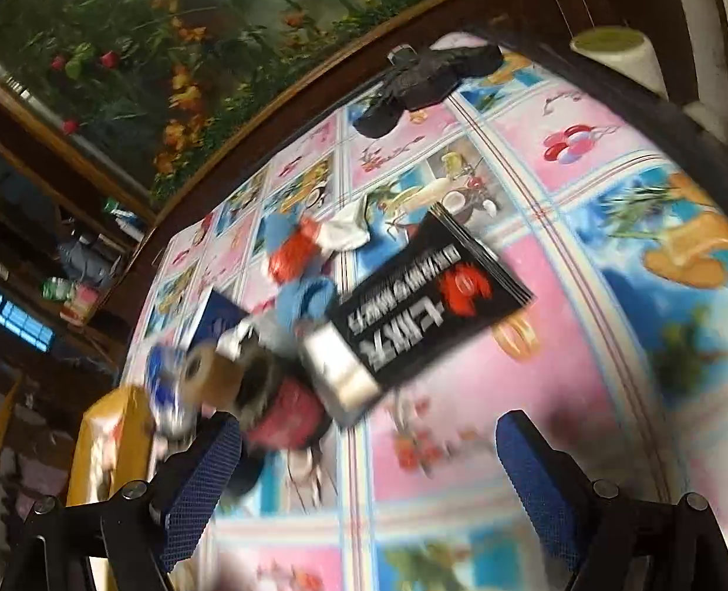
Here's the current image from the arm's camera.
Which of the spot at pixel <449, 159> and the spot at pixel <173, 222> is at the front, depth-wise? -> the spot at pixel <449, 159>
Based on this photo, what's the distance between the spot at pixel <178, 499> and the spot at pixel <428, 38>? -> 132.1 centimetres
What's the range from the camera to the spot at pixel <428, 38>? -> 98.5 centimetres
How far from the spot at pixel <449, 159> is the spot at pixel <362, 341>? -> 19.7 centimetres
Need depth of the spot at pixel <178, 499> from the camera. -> 6.7 centimetres
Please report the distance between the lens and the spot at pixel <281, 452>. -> 24.7 centimetres
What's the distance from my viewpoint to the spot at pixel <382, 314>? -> 22.3 centimetres
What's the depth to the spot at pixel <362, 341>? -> 22.3 centimetres
